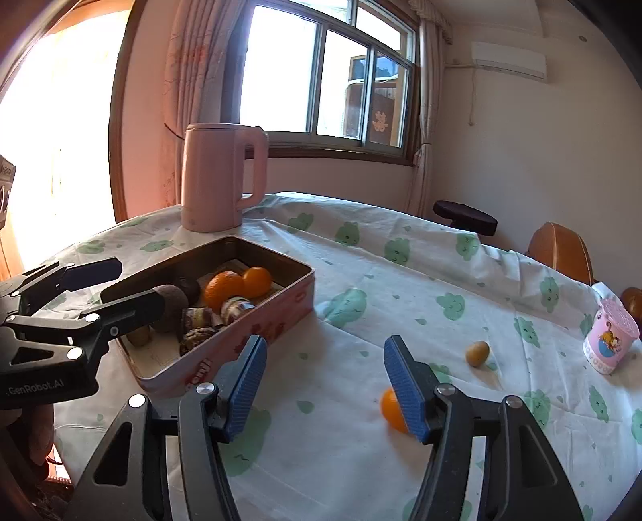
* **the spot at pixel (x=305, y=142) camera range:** 1366 mm
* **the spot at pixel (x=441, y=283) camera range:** 342 mm
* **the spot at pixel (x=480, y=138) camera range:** 1731 mm
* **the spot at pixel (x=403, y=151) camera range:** 2003 mm
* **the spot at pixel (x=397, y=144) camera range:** 1984 mm
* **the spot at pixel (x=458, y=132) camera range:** 1864 mm
